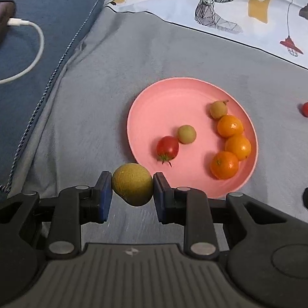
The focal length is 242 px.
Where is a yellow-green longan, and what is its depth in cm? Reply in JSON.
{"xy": [133, 183], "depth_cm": 13.0}
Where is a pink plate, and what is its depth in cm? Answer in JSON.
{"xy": [156, 110], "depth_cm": 35.6}
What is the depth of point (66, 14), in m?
0.340
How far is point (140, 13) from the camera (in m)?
0.495
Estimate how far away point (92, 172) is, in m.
0.299
